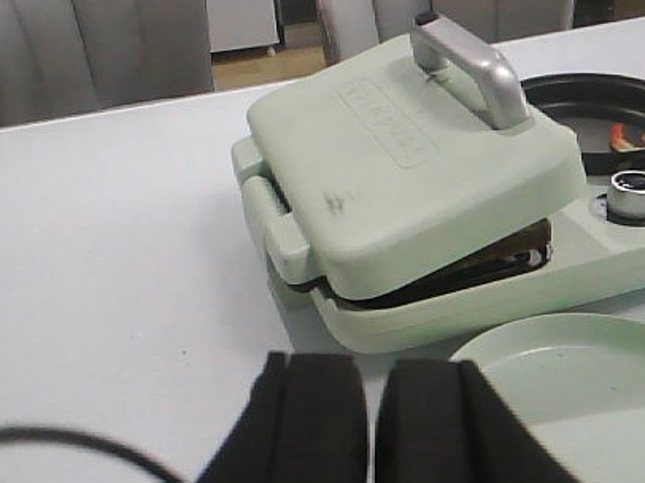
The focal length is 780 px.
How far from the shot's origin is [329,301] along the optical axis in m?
0.457

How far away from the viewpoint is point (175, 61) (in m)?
1.744

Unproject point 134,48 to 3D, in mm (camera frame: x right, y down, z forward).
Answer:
(-409, -422, 1739)

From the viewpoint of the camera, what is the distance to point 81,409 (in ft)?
1.596

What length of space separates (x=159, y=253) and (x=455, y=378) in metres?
0.546

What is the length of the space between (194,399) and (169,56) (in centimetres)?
137.8

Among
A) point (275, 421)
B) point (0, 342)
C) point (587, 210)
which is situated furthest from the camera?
point (0, 342)

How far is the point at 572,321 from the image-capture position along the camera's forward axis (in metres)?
0.475

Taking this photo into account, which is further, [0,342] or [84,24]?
[84,24]

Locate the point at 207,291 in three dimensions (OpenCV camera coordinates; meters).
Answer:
(-0.084, 0.037, 0.582)

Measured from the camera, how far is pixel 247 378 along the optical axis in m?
0.494

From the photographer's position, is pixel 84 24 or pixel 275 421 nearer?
pixel 275 421

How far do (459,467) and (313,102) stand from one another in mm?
507

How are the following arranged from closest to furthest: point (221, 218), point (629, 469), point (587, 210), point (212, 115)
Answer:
point (629, 469)
point (587, 210)
point (221, 218)
point (212, 115)

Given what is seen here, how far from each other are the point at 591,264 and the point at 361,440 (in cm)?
40.2

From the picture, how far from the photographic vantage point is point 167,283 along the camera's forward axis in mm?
595

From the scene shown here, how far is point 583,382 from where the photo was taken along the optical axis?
1.482ft

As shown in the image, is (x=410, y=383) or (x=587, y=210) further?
(x=587, y=210)

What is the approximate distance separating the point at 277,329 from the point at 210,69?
131.9 cm

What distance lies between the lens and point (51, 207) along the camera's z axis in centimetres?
71.9

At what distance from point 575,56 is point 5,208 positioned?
66.7 cm

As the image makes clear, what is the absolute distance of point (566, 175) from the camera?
1.420 ft

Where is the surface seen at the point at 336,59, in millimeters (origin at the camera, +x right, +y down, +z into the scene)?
(24, -315, 1346)
